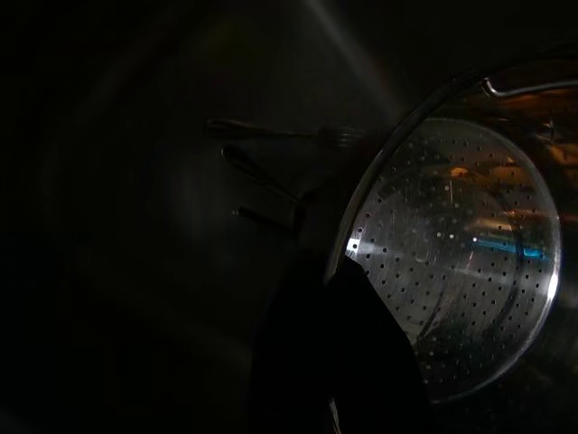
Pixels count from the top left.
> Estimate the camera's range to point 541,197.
Point 541,197 sits about 17.8cm away.
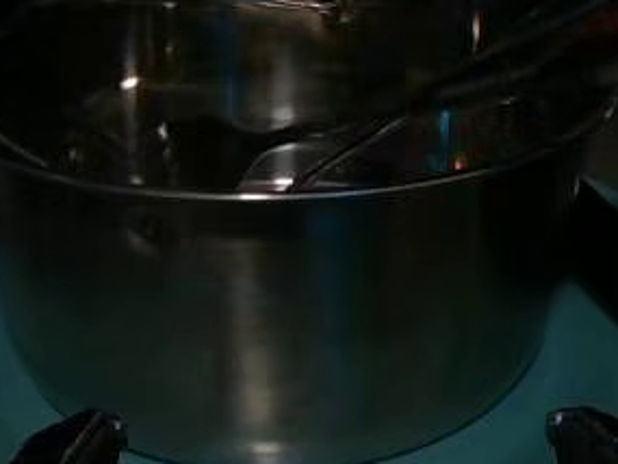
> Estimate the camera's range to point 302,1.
Point 302,1 sits about 25.5cm away.
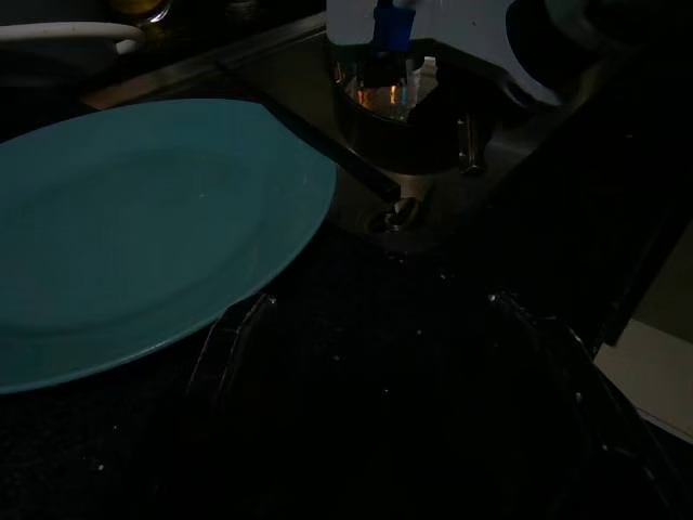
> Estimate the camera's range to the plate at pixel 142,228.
The plate at pixel 142,228 sits about 21.2cm away.
